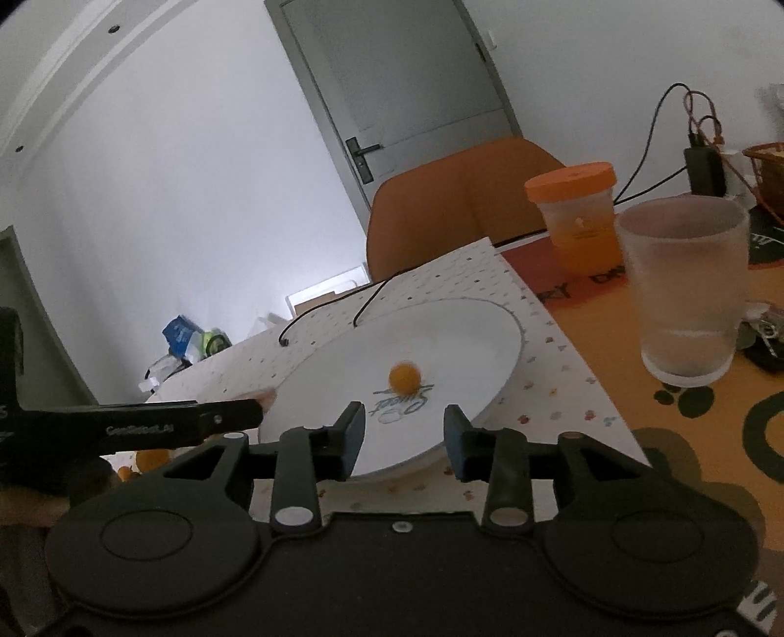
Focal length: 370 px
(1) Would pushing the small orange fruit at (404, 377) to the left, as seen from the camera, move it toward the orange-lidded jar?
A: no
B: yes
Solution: A
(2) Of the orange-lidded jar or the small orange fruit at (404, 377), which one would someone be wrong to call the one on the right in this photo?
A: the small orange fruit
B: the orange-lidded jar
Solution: A
